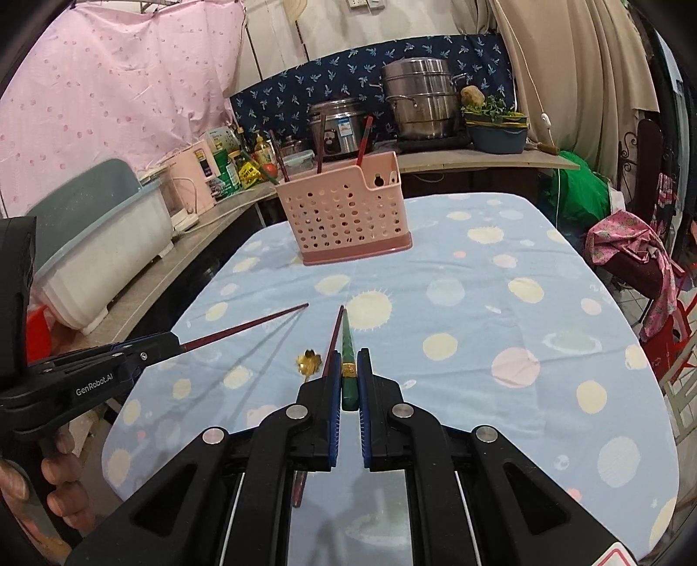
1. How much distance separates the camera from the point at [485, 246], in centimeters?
About 36.6 centimeters.
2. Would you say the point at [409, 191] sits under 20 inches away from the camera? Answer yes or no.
No
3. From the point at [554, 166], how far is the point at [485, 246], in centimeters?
Straight line: 59.7 centimeters.
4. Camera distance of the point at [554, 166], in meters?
0.598 meters.
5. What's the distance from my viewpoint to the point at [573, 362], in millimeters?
I'd estimate 186 millimeters.
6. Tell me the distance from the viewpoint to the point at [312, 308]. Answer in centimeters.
About 35.4 centimeters.
